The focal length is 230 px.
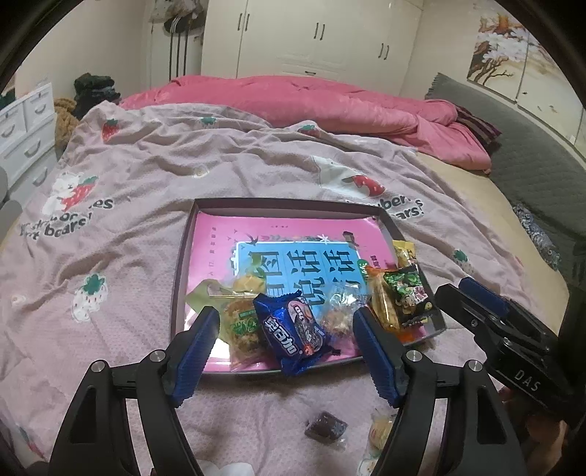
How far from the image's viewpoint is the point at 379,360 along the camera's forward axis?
7.7 centimetres

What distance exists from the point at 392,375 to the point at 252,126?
59.0cm

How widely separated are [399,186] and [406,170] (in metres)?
0.102

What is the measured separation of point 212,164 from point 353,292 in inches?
13.29

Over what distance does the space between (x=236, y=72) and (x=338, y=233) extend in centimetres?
246.8

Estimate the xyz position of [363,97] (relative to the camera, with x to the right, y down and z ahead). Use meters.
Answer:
(0.437, -0.888, 1.043)

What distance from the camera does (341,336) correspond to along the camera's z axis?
0.662ft

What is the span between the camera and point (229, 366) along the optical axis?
7.07 inches

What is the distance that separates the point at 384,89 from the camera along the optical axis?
6.863 feet

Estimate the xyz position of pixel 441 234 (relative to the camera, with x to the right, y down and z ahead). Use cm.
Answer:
(29.3, -3.1, 36.1)

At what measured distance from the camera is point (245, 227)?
1.005 feet

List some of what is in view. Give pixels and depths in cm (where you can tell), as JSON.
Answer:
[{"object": "grey headboard", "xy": [513, 121]}, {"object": "blue Oreo pack", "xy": [293, 331], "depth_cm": 16.7}, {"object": "green pack", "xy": [410, 293], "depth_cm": 22.1}, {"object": "shallow box tray", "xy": [183, 256], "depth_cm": 23.5}, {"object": "rolled pink duvet", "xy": [330, 103], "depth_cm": 64.3}, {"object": "pink strawberry-print bedspread", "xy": [183, 165], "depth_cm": 36.1}]

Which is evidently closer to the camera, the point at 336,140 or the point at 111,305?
the point at 111,305

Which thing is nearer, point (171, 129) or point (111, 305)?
point (111, 305)

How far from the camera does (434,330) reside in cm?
23.0

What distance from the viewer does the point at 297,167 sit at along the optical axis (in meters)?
0.422

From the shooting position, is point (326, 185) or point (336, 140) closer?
point (326, 185)

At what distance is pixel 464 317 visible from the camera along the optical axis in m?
0.112
